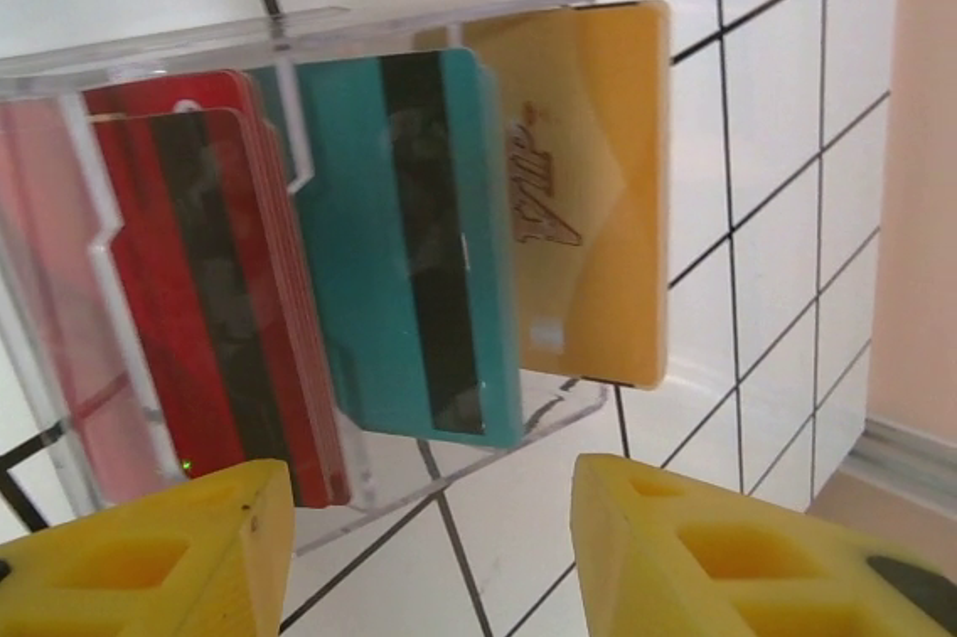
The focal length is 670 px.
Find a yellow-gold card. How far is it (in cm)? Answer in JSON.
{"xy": [580, 74], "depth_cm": 13.5}
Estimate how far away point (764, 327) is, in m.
0.38
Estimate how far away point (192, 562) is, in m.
0.06
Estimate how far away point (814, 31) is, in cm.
34.0
